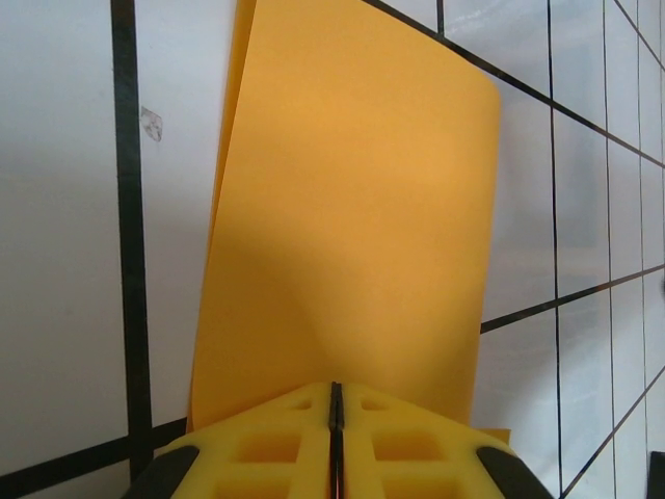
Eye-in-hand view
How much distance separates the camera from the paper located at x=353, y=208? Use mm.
approx. 106mm
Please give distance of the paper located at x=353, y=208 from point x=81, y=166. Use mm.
approx. 62mm
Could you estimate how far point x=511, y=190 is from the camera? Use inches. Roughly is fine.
approx. 7in
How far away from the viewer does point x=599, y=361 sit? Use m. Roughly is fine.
approx. 0.25m
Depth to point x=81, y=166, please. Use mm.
approx. 66mm
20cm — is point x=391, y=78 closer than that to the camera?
yes
